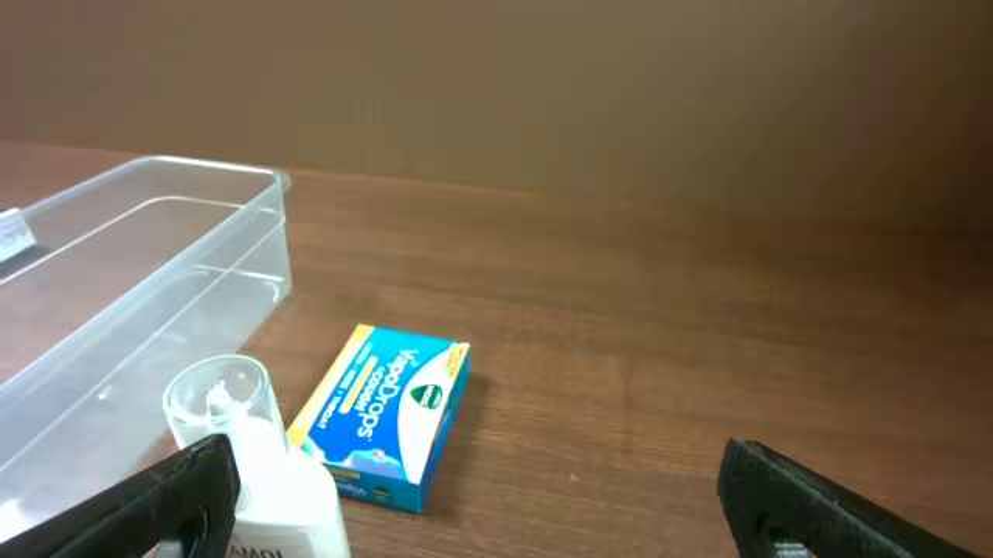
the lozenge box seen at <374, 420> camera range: 28 cm
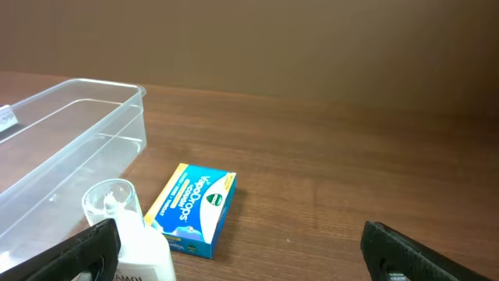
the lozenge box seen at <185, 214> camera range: 28 cm
